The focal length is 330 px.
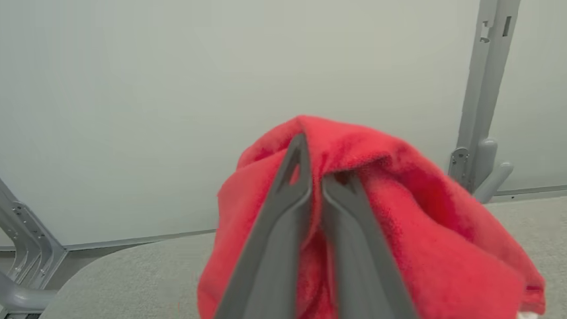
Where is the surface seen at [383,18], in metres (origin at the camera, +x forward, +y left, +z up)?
(0.485, -0.158, 0.223)

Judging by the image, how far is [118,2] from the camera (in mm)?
486

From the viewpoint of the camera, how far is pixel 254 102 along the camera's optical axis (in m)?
0.589

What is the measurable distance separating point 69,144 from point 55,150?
38mm

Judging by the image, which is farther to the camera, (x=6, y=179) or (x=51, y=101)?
(x=6, y=179)

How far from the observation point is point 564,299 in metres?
0.283

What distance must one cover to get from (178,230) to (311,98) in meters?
0.475

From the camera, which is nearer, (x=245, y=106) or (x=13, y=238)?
(x=245, y=106)

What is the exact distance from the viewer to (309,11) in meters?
0.482

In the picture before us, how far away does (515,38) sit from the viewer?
504mm

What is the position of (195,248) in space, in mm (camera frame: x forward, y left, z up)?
(419, 108, -109)

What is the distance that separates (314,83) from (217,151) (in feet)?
0.800

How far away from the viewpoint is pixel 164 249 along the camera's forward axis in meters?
0.426

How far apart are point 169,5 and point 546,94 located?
691 millimetres

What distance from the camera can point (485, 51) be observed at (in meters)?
0.514

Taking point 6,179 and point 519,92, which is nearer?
point 519,92

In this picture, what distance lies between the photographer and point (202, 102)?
1.951 feet

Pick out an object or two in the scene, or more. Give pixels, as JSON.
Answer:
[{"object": "held garment", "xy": [426, 231]}]
